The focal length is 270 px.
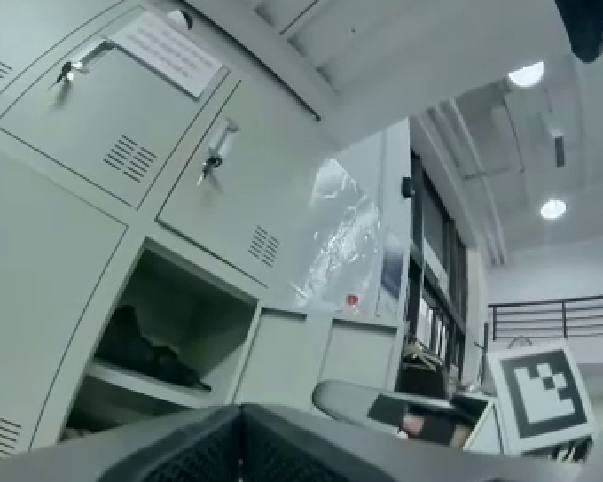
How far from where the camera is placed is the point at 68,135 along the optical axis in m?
0.296

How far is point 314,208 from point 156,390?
0.619 metres

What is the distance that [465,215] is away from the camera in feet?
15.480

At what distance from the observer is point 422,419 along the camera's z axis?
0.146 m

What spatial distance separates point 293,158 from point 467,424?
61.5 cm

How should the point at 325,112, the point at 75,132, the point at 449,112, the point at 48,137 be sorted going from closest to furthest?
the point at 48,137
the point at 75,132
the point at 325,112
the point at 449,112

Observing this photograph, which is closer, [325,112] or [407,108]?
[407,108]

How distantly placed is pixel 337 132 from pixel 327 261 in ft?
3.745

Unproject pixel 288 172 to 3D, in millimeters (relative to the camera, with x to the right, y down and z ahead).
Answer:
(-28, -159, 626)

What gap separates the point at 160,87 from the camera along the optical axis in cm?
42.9

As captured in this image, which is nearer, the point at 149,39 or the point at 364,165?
the point at 149,39

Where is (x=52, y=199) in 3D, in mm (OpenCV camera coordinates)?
(-330, -69, 266)

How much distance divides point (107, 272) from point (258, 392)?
313 mm

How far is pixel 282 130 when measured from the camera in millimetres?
649

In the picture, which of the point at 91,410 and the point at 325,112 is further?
the point at 325,112

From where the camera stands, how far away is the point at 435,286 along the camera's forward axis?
3.342m

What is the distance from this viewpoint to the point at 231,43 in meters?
1.294

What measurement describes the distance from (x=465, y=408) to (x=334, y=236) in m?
0.701

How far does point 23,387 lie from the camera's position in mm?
185

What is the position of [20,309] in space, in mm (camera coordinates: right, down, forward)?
(-340, 76, 208)

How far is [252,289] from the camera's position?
48.4cm

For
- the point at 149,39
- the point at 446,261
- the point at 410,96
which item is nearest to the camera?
the point at 149,39

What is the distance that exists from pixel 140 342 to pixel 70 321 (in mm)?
204
